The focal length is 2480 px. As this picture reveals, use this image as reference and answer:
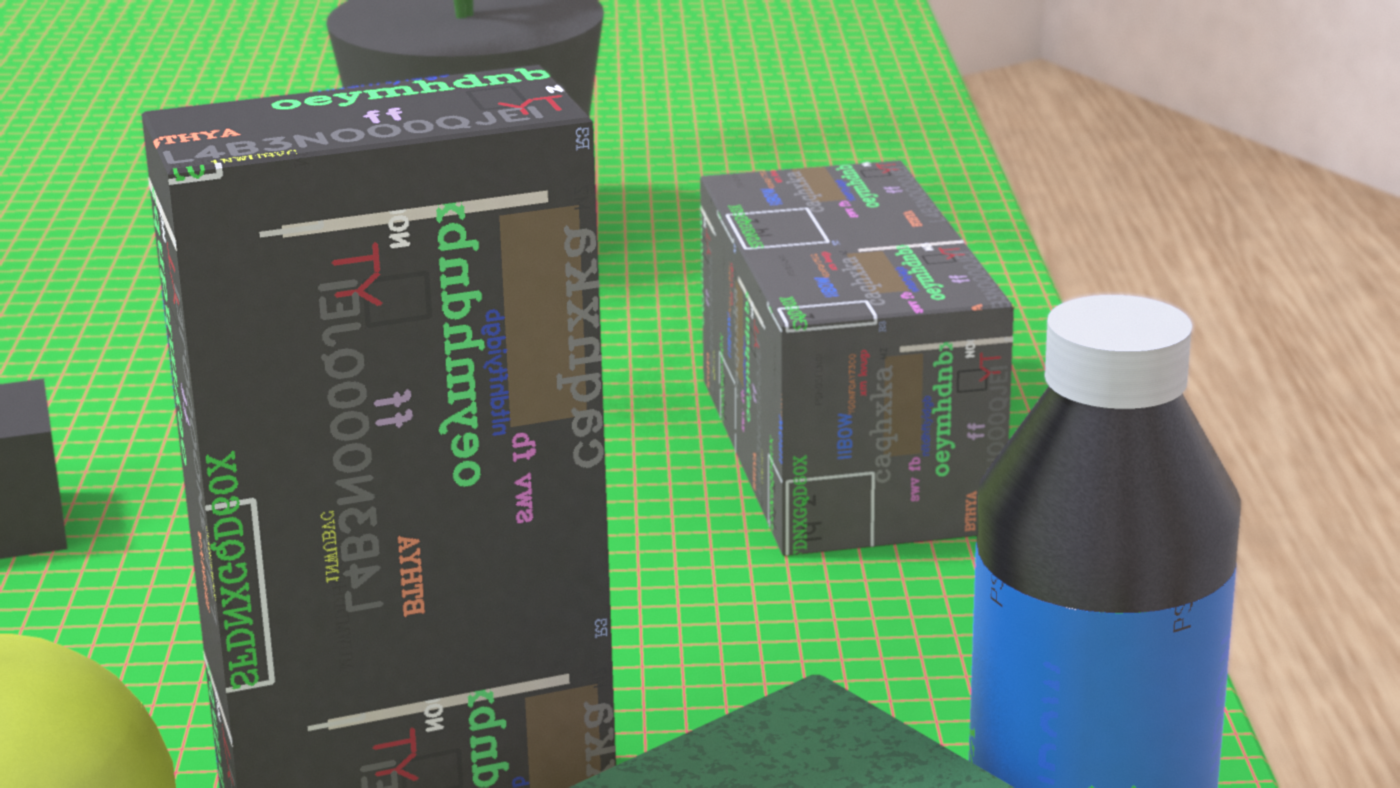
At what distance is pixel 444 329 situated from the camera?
20.40 inches

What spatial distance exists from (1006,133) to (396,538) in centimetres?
339.3

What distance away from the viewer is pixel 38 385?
0.733 meters

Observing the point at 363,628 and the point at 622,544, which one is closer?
the point at 363,628

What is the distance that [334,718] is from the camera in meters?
0.547

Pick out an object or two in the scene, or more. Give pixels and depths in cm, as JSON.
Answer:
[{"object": "bottle", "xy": [1105, 567], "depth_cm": 51.6}]

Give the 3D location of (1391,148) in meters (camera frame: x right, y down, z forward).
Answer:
(0.993, -0.353, 3.567)

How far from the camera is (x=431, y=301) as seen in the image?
515 mm

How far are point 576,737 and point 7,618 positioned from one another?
20.0cm

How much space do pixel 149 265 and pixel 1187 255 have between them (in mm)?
2618

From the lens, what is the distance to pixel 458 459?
532mm

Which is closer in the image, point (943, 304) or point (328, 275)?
point (328, 275)

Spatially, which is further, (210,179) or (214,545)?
(214,545)

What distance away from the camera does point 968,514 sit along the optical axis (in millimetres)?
714

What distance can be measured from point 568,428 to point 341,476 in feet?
0.164

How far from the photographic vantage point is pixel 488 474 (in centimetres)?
53.5

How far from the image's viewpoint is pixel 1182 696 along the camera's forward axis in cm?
53.3

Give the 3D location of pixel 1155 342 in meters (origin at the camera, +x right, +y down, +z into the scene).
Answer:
(0.094, -0.011, 0.513)
